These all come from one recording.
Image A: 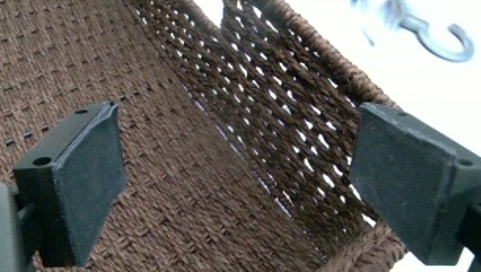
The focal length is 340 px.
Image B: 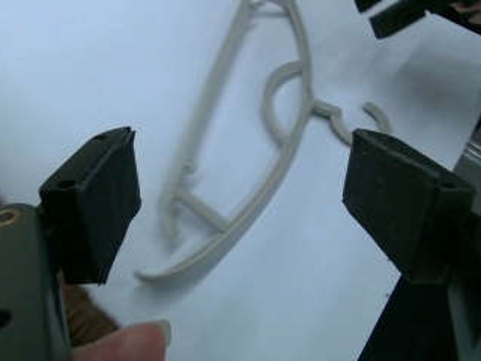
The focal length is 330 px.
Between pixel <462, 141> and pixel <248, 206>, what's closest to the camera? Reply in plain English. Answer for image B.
Pixel <248, 206>, I think.
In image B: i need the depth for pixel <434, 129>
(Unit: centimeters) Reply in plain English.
I'd estimate 34.9 centimetres.
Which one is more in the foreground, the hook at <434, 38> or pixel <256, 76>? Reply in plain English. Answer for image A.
It's pixel <256, 76>.
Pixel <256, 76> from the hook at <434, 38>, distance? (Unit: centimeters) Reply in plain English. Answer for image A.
Approximately 28.6 centimetres.
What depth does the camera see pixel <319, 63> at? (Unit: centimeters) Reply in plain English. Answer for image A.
I'd estimate 16.1 centimetres.
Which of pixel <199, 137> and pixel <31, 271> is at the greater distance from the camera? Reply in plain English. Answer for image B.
That would be pixel <199, 137>.
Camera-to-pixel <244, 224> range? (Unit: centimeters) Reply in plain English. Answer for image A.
I'd estimate 22.3 centimetres.
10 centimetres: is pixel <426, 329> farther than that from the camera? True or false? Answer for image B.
true
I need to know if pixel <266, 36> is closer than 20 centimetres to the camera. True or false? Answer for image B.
false
